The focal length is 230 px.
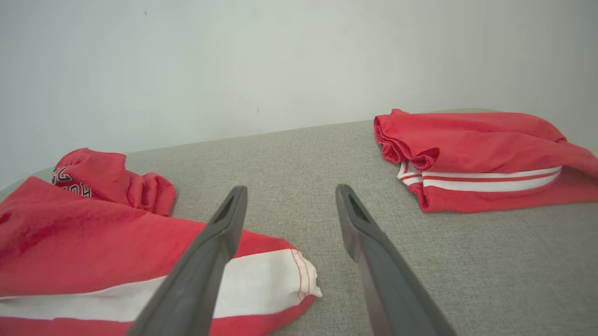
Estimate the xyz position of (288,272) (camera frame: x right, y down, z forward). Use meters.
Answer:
(-0.006, 0.059, 0.156)

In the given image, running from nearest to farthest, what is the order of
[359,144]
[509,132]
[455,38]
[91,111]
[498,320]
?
[498,320]
[509,132]
[359,144]
[455,38]
[91,111]

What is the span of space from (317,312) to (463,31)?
587 millimetres

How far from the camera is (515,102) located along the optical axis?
0.510 metres

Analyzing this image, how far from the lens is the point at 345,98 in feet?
1.767

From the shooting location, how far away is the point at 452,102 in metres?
0.524

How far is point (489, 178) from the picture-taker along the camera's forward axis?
0.662 ft

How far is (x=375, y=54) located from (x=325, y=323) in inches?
20.42

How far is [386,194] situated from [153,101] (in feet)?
2.004

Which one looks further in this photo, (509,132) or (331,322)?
(509,132)

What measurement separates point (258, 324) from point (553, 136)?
0.373 meters

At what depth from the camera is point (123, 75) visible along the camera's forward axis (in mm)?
545

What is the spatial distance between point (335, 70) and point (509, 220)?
438 mm

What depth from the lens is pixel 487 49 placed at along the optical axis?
0.458m

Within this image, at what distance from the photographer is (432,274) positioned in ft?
0.545

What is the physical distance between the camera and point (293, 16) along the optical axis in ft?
1.498

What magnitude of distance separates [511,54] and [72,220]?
76.3cm

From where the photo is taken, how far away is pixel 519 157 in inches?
7.83

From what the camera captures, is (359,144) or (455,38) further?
(455,38)

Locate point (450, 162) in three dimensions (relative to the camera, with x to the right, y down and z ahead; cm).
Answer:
(13.2, -2.0, 19.6)

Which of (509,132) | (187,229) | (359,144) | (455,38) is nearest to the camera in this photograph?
(187,229)

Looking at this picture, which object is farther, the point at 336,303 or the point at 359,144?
the point at 359,144

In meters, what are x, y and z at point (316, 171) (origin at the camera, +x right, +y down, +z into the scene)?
(0.023, -0.018, 0.284)
